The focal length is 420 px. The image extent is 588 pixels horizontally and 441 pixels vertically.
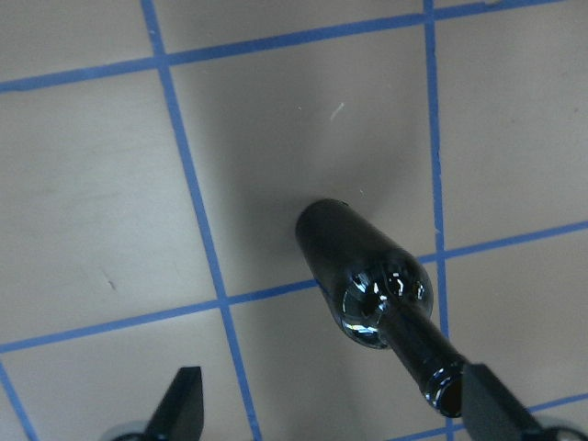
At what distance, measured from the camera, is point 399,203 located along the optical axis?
45.0 cm

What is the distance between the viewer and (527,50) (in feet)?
1.365

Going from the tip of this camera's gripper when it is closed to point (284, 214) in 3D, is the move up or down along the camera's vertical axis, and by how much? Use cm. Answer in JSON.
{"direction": "up", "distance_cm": 6.4}

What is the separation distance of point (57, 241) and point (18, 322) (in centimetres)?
10.5

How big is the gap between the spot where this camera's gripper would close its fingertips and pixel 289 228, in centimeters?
29.0

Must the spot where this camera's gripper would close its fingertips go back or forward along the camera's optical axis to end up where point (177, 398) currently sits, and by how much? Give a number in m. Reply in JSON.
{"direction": "back", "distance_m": 0.037}

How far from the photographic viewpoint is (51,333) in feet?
1.485

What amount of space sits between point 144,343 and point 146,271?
3.39 inches

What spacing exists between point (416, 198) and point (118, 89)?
12.29 inches

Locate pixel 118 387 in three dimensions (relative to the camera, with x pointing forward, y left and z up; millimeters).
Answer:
(481, 204, -190)

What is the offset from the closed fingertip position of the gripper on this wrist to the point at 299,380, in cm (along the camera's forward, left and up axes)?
(34.3, 1.0, -13.2)

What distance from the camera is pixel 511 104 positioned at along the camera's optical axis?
16.94 inches

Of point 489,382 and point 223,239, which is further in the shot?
point 223,239

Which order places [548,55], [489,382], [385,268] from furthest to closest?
[548,55], [385,268], [489,382]

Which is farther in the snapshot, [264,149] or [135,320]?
[135,320]

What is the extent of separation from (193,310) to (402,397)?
0.918 ft

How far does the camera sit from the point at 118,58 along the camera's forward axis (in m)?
0.379

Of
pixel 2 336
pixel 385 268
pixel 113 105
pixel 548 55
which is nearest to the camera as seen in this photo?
pixel 385 268

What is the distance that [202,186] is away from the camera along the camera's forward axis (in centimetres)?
42.3

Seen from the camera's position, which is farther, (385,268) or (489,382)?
(385,268)

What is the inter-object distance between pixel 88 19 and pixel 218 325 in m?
0.323

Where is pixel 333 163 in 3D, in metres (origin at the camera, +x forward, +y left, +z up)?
(0.430, -0.036, 0.056)

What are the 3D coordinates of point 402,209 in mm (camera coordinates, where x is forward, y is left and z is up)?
(452, -111, 10)

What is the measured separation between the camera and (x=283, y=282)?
1.519 feet

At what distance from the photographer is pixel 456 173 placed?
1.464ft

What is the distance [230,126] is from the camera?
0.408 m

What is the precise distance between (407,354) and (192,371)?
0.131 meters
